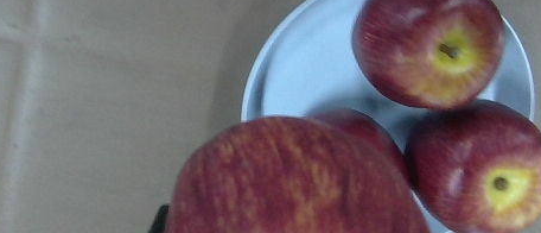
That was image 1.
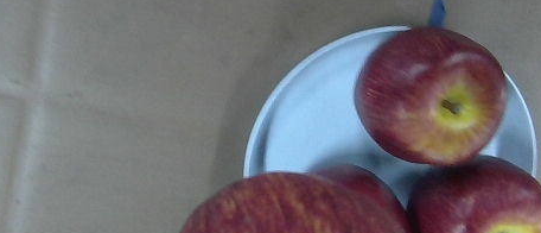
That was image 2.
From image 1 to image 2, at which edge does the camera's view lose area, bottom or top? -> Bottom
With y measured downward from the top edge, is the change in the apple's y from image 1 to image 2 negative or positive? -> Positive
